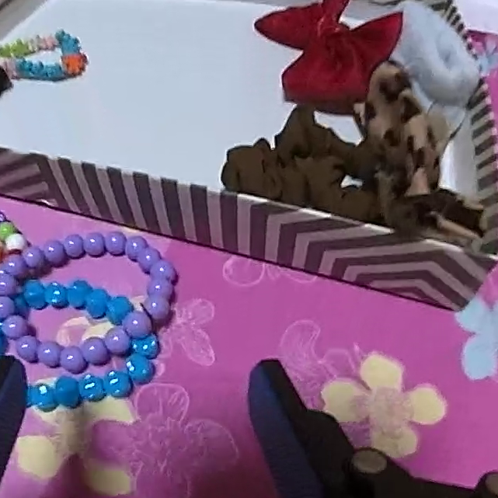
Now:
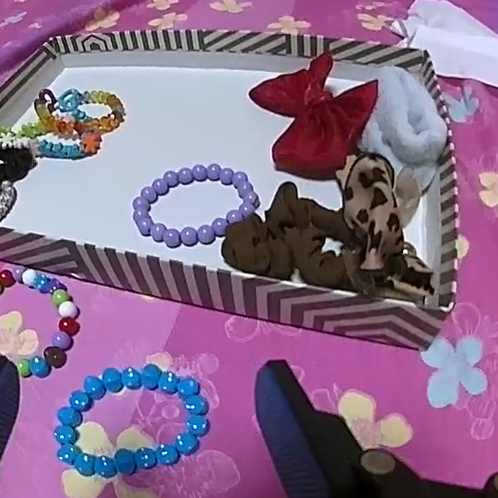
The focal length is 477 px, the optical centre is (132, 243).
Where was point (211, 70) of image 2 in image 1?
[212, 1]
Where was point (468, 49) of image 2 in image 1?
[490, 6]
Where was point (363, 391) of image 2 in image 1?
[390, 354]
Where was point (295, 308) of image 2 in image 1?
[313, 246]
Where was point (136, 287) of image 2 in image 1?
[117, 216]
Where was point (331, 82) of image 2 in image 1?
[346, 19]
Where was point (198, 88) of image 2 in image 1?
[198, 17]
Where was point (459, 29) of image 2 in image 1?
out of view
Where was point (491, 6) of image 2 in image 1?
out of view
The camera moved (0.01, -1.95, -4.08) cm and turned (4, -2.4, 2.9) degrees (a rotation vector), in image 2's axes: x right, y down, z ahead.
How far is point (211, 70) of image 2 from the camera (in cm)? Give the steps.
In image 1: (212, 1)
Lens distortion: too large to triangulate
Depth ≈ 37.5 cm
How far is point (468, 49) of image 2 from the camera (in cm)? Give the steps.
In image 1: (490, 6)
Lens distortion: too large to triangulate
Depth ≈ 30.1 cm
